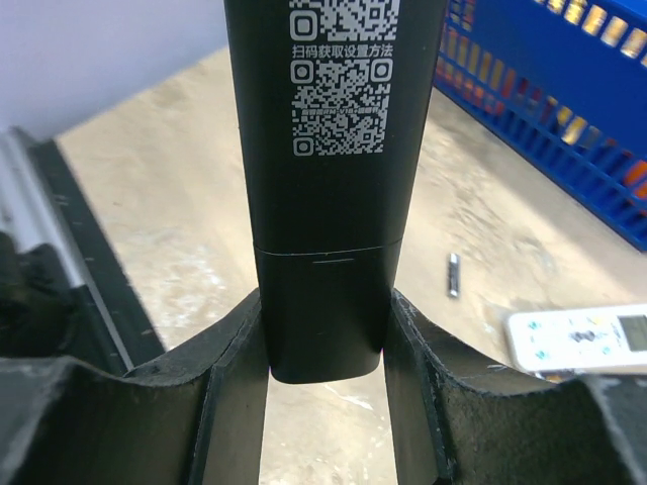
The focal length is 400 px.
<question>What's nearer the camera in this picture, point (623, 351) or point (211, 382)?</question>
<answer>Point (211, 382).</answer>
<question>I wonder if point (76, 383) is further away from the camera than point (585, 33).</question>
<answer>No.</answer>
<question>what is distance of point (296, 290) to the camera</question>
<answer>4.3 in.</answer>
